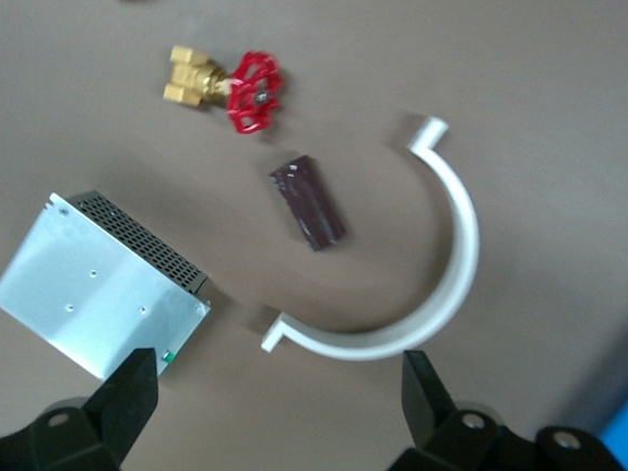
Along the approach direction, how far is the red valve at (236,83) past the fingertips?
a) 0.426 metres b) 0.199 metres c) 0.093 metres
c
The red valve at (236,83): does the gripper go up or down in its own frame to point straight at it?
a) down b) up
b
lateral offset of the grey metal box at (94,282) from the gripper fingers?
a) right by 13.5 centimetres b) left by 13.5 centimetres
b
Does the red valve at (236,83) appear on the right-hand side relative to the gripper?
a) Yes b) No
b
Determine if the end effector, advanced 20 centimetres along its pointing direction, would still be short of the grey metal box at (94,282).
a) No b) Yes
a
